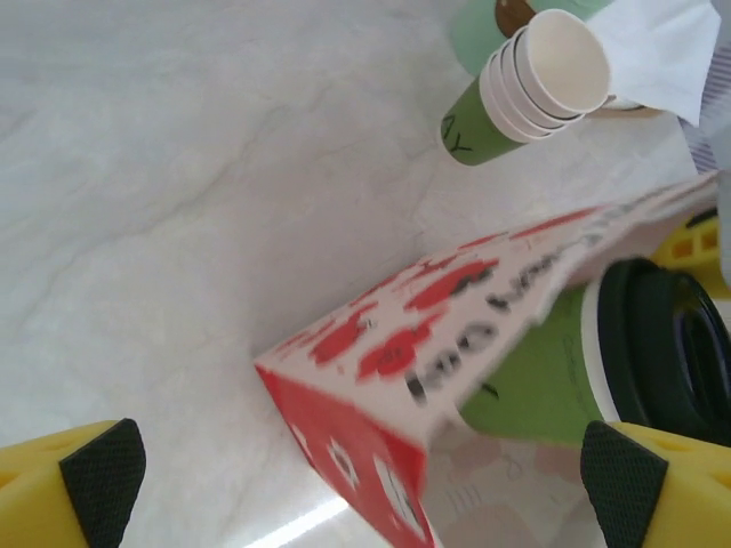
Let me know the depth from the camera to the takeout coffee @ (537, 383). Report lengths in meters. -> 0.191
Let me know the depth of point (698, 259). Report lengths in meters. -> 0.190
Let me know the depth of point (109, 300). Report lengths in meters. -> 0.351
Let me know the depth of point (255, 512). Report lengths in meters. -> 0.366
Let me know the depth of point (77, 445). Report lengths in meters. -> 0.077
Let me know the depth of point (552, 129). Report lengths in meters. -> 0.378
